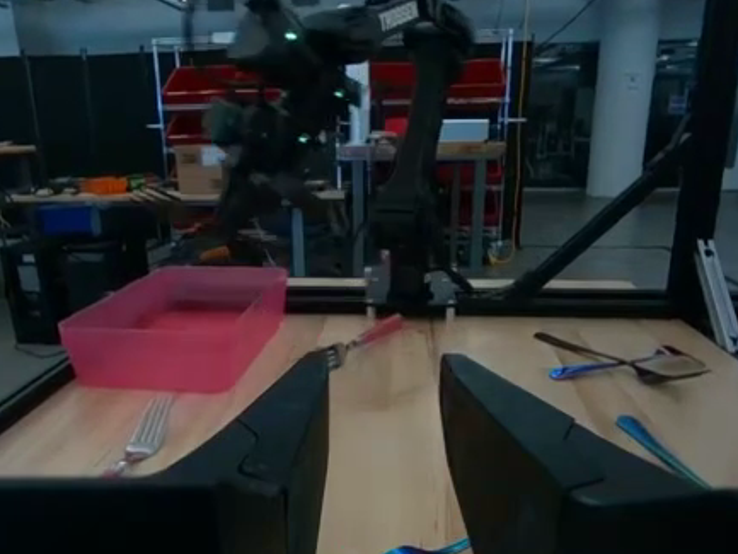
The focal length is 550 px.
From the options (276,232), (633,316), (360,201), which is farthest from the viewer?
(276,232)

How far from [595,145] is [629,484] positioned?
563.0 cm

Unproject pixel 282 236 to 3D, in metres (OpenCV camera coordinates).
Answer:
(-0.530, -0.247, 3.339)

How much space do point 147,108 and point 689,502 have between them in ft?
15.493

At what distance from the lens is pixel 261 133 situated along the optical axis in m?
0.535

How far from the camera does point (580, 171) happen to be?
5.232 m

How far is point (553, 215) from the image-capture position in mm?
5023

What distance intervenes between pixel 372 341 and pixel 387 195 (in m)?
0.200

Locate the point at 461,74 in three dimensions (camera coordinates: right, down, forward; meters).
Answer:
(0.128, -0.284, 0.782)

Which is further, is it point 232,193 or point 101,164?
point 101,164

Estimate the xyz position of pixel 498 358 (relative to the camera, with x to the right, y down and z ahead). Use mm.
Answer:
(144, 92, 621)

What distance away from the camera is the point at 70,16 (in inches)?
188.71

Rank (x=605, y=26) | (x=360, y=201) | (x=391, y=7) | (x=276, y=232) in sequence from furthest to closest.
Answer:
(x=605, y=26) → (x=276, y=232) → (x=360, y=201) → (x=391, y=7)

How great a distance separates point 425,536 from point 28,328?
3.078 metres

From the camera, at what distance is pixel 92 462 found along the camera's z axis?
1.411 feet

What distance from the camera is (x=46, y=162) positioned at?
4364 millimetres

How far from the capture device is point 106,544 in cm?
3.5

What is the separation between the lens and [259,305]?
2.079 ft

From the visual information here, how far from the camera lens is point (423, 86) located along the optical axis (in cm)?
76.0

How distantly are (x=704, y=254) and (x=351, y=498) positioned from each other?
0.564 meters

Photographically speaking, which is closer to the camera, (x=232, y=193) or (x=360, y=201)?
(x=232, y=193)

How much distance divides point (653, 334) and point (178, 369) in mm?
558

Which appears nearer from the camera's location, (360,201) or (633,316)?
(633,316)
